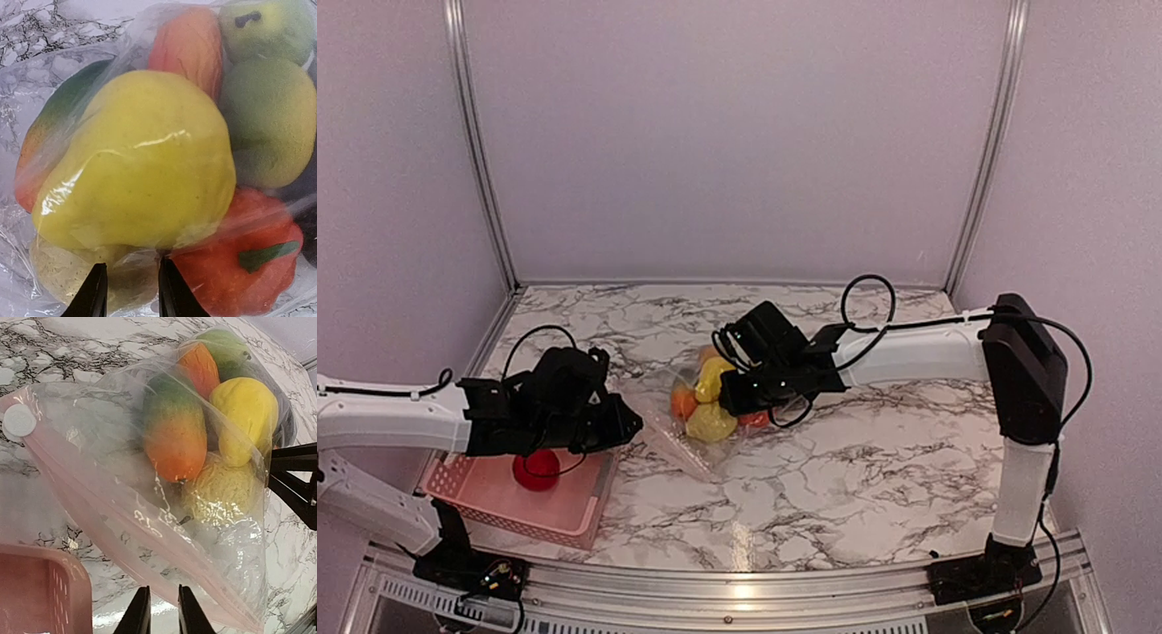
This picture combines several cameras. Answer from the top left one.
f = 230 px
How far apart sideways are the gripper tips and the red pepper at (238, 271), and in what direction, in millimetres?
For the red pepper at (238, 271): 52 mm to the right.
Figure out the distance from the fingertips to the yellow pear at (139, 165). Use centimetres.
About 5.3 cm from the yellow pear at (139, 165).
